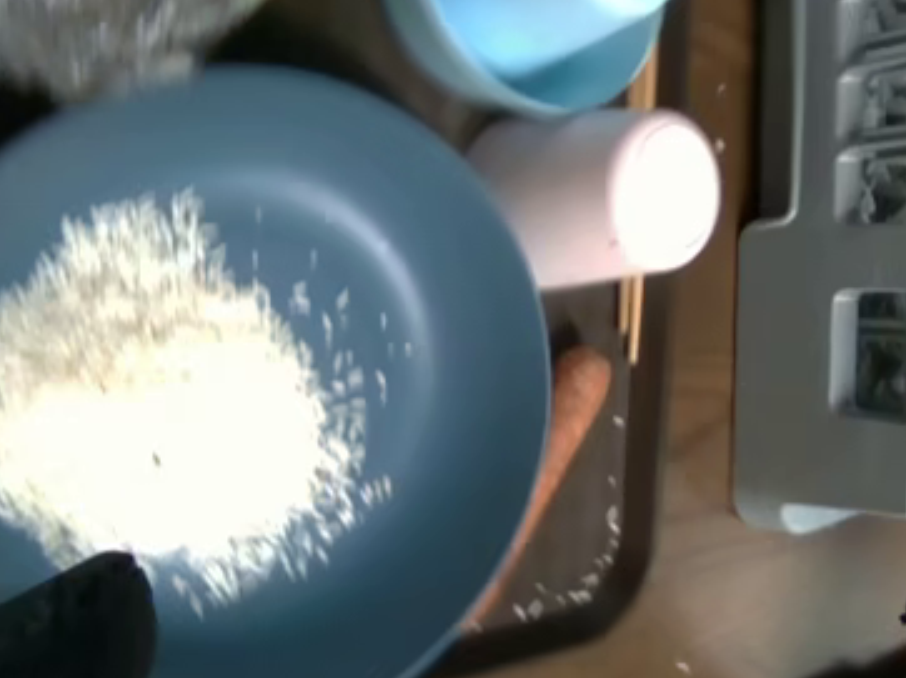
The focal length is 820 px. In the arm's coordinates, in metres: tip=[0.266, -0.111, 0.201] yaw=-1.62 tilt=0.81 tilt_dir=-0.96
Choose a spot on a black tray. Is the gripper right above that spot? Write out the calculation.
Black tray: pixel (316, 28)
Where the gripper would land: (111, 420)
Error right in the picture ≈ 0.063 m
Error up in the picture ≈ 0.135 m
Picture right, in the arm's axes = (cos(yaw), sin(yaw)) = (cos(-1.62), sin(-1.62)) = (-0.049, -0.999)
Picture up, in the arm's axes = (-sin(yaw), cos(yaw)) = (0.999, -0.049)
Move = error right * picture right + error up * picture up = 0.063 * (-0.049, -0.999) + 0.135 * (0.999, -0.049) = (0.132, -0.070) m
Goal = tip + move = (0.266, -0.111) + (0.132, -0.070) = (0.398, -0.181) m
Distance to move = sqrt(0.132^2 + (-0.070)^2) = 0.149 m
Lined up (within 0.02 m)? 0.149 >= 0.02, so no
